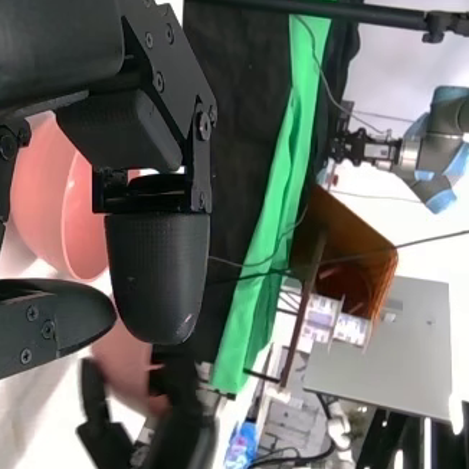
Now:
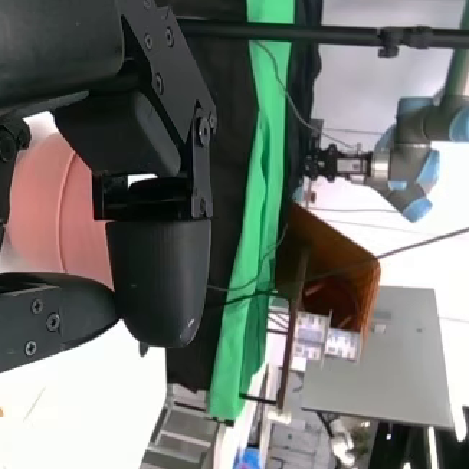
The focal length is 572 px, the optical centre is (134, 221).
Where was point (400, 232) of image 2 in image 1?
[422, 223]
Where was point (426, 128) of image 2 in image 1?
[460, 119]
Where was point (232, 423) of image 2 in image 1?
[233, 397]
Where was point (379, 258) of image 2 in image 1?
[397, 247]
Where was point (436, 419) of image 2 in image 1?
[435, 411]
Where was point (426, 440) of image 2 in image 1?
[422, 431]
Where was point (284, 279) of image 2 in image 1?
[299, 260]
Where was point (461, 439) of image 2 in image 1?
[457, 432]
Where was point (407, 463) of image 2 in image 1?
[400, 451]
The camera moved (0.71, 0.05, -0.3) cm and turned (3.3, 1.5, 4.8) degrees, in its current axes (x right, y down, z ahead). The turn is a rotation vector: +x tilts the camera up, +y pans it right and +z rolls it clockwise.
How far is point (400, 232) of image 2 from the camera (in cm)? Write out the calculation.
Match in image 1: (422, 223)
Lens distortion: small
Without the rotation = (422, 223) rotated by (-3.3, -1.5, -4.8) degrees = (404, 232)
Disparity in x = 404 - 400 = 4 px, too small to triangulate
Estimated depth ≈ 202.8 cm
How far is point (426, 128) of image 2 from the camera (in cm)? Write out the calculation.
Match in image 1: (460, 119)
Lens distortion: small
Without the rotation = (460, 119) rotated by (-3.3, -1.5, -4.8) degrees = (429, 128)
Disparity in x = 429 - 426 = 3 px, too small to triangulate
Estimated depth ≈ 117.9 cm
